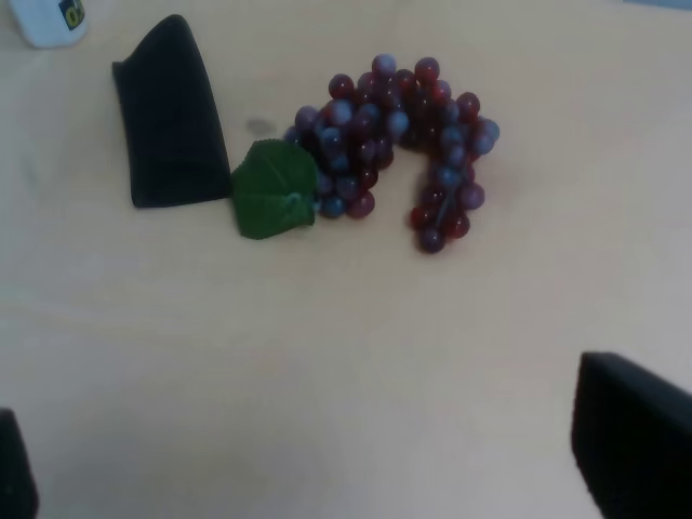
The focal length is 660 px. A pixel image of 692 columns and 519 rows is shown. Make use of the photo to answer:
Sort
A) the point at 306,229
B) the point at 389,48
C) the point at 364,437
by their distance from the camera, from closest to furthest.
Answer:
the point at 364,437, the point at 306,229, the point at 389,48

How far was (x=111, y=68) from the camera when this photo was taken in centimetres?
54.8

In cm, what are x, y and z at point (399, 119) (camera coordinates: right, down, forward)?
(3.2, -10.3, 44.5)

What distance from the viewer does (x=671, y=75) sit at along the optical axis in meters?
0.503

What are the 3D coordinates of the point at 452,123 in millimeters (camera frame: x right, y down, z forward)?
(68, -102, 454)

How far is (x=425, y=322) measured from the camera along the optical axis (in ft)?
1.327

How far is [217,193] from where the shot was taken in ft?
1.516

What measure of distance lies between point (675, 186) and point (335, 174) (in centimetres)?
22.6

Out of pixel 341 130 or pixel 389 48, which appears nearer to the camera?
pixel 341 130

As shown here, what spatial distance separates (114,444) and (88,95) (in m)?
0.297

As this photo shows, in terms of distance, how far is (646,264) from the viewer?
415 mm

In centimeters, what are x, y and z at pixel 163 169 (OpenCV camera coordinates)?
(-13.2, -7.3, 46.6)

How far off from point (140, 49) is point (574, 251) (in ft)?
1.183

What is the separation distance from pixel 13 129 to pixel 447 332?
14.71 inches

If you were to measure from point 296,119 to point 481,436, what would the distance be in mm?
235

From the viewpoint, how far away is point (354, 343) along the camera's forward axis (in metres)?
0.400

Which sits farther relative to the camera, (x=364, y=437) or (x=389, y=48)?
(x=389, y=48)

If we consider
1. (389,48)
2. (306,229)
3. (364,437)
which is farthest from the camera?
(389,48)

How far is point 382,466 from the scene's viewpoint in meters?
0.359

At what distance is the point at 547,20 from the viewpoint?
0.546 meters

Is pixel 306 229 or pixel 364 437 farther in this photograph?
pixel 306 229

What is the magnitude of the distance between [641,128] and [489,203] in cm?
12.9

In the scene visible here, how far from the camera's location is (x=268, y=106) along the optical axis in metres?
0.514
